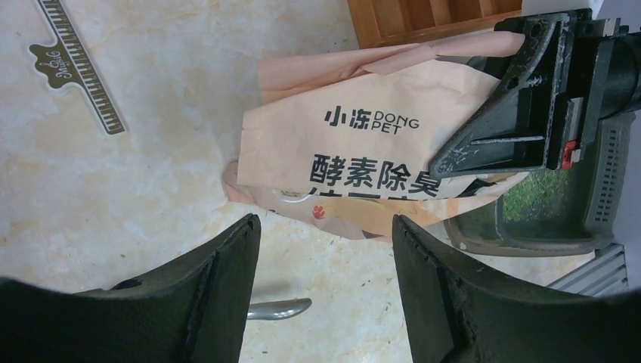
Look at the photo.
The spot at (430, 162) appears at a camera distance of 24 cm.
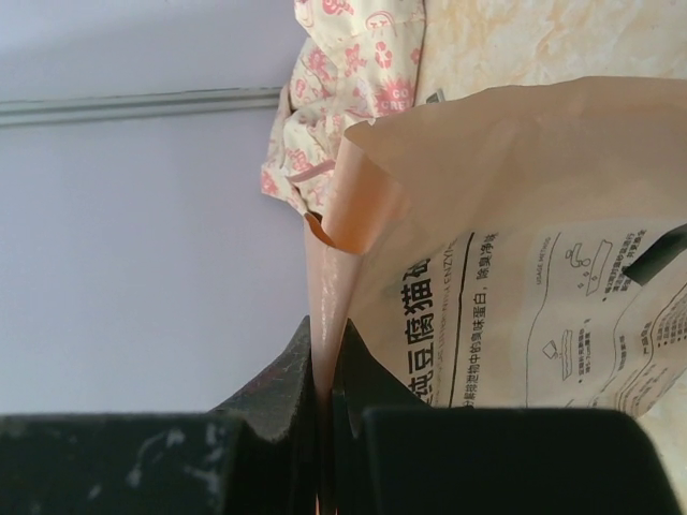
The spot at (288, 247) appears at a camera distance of 86 cm.
